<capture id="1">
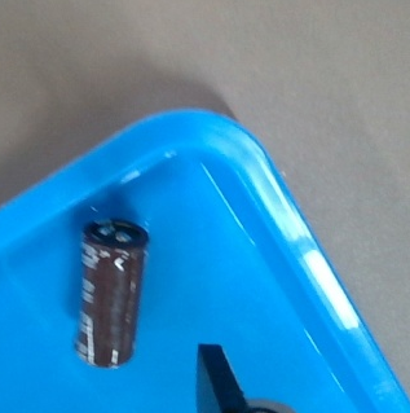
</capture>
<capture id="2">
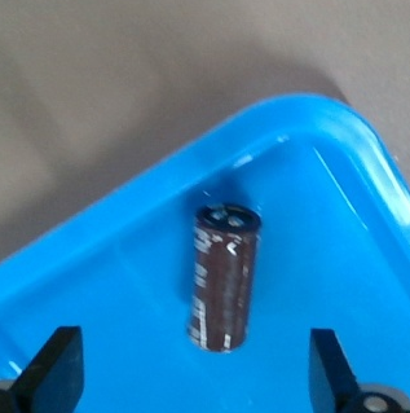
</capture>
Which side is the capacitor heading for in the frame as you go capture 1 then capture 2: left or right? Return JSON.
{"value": "right"}

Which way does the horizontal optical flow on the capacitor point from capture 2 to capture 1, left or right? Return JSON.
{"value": "left"}

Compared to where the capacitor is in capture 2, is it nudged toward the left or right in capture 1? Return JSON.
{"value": "left"}

